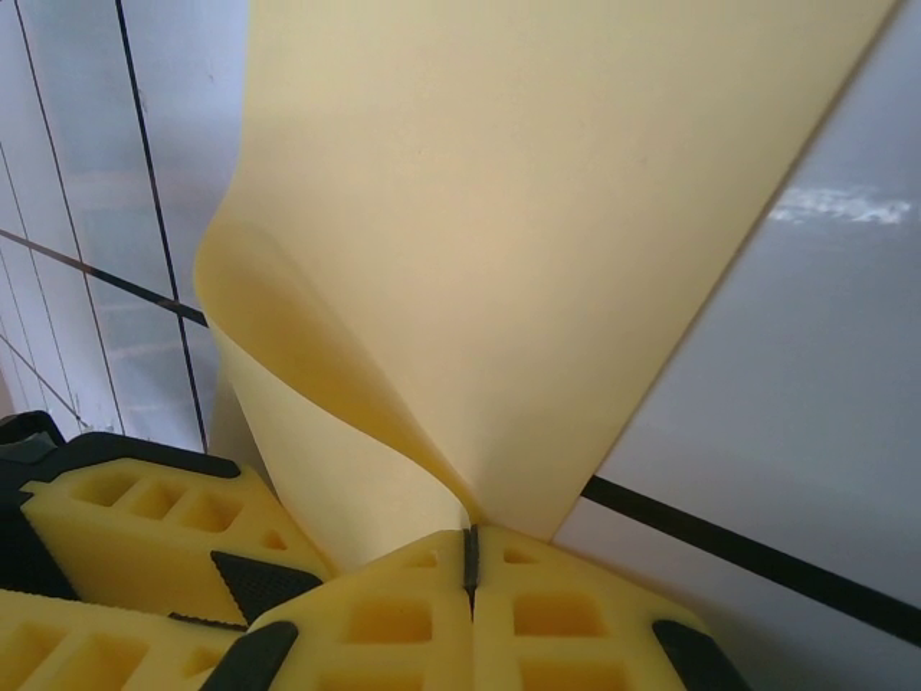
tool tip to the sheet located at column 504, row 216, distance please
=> 0.055 m
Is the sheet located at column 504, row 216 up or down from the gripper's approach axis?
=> up
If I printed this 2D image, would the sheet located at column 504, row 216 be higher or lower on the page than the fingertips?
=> higher
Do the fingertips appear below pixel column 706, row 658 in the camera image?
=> no
